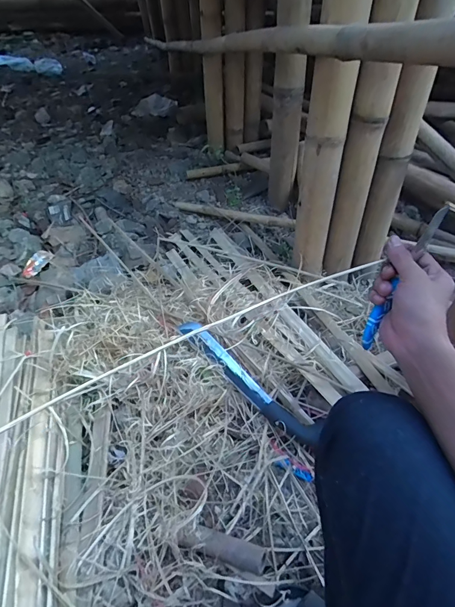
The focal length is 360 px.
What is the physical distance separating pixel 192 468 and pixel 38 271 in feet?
2.604

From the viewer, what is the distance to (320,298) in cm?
91.9

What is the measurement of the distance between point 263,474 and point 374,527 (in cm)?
36.7

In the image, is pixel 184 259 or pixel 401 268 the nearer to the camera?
pixel 401 268

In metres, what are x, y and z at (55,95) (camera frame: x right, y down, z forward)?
(-1.112, -1.345, 2.320)

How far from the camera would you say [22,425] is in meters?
0.702

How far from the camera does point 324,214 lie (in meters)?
0.899

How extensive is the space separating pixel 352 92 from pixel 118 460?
2.839ft

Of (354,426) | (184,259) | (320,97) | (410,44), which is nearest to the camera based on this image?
(354,426)

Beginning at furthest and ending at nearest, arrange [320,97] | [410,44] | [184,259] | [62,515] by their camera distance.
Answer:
[184,259] → [320,97] → [62,515] → [410,44]

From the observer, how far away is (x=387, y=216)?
0.959 m

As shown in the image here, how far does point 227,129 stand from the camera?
1636mm

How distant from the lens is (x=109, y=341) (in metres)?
0.809

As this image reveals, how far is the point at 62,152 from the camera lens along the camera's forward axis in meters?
1.643

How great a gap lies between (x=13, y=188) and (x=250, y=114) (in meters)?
1.043

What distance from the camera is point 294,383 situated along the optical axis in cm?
80.8

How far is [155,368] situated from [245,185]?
3.241ft

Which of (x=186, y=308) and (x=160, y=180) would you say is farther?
(x=160, y=180)

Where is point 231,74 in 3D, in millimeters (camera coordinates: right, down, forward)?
(16, -955, 1495)

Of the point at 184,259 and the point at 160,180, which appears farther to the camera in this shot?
the point at 160,180

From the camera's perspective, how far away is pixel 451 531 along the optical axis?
318 millimetres

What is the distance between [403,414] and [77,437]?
0.616 meters

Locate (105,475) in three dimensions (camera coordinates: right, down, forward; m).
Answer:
(-0.231, 0.325, 0.679)
